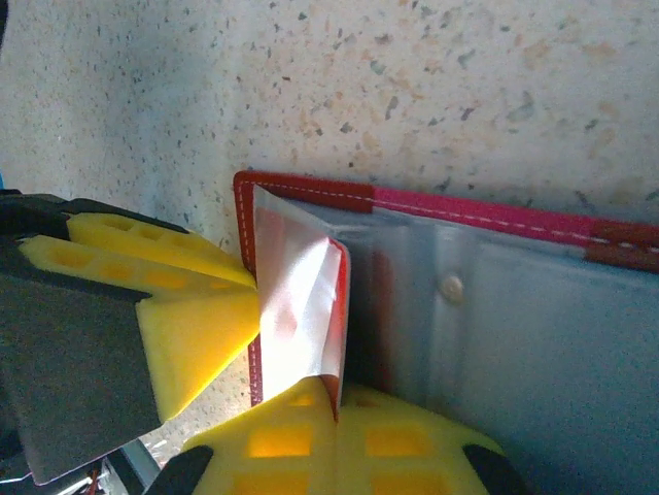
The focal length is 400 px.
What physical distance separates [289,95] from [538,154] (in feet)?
0.212

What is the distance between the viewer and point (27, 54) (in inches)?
10.19

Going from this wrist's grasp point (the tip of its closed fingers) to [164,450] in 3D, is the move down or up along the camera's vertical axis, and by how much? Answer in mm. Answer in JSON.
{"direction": "down", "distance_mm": 91}

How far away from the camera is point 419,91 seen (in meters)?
0.082

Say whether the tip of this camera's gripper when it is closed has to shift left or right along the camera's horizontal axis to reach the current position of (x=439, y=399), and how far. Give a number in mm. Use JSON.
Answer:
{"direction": "right", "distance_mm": 19}

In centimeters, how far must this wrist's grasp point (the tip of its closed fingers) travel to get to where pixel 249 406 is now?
8.2

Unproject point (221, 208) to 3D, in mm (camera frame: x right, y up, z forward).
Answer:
(-38, 15, 142)

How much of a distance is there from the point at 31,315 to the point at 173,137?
0.089 metres

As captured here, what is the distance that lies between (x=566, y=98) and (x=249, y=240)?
0.094 meters

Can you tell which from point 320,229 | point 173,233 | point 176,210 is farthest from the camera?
point 176,210

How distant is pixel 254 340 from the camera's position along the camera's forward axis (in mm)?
138

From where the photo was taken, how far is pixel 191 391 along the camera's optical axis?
10.7 cm

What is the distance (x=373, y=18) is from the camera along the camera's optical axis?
85 millimetres

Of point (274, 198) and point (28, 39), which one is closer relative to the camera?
point (274, 198)

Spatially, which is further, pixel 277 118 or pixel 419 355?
pixel 277 118

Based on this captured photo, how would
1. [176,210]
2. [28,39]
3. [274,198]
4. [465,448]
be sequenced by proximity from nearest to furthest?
[465,448]
[274,198]
[176,210]
[28,39]

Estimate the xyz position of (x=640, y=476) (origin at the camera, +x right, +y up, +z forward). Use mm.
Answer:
(46, -33, 59)

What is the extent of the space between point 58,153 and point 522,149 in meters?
0.290

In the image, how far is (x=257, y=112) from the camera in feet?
0.384

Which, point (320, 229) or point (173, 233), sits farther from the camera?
point (173, 233)

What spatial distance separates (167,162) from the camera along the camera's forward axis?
16.2 cm

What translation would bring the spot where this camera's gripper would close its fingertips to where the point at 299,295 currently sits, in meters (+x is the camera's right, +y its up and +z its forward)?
(-0.009, 0.024, 0.003)

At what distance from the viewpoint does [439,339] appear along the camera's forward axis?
7.5 cm

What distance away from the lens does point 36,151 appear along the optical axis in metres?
0.299

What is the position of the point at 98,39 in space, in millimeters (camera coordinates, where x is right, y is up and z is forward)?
(-106, 96, 181)

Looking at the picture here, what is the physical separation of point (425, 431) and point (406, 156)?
5.5 centimetres
